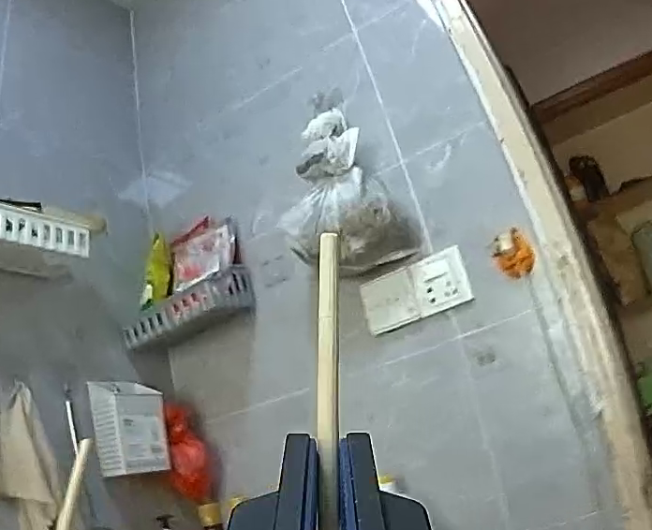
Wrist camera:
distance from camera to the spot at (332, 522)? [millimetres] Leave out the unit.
99
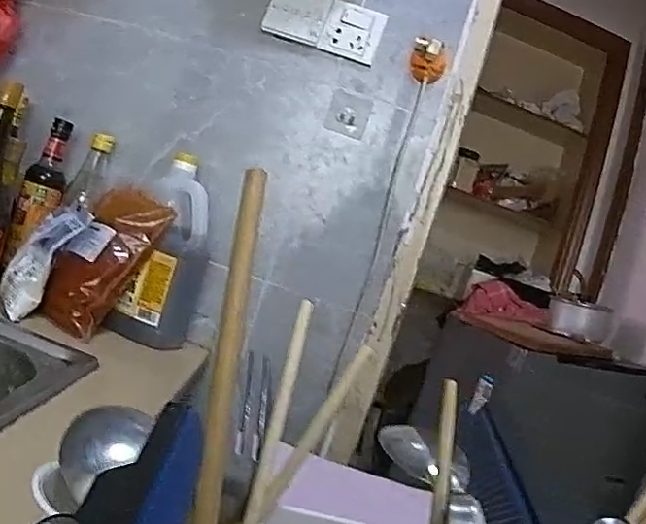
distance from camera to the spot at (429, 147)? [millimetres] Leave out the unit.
847
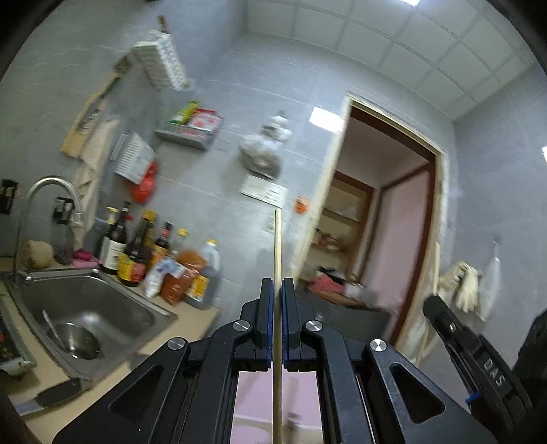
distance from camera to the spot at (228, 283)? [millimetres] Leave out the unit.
787
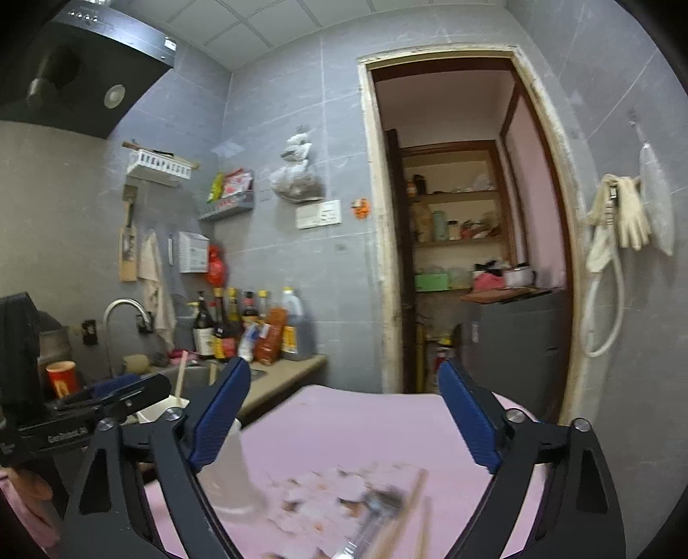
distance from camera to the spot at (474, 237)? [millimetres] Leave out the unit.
1887
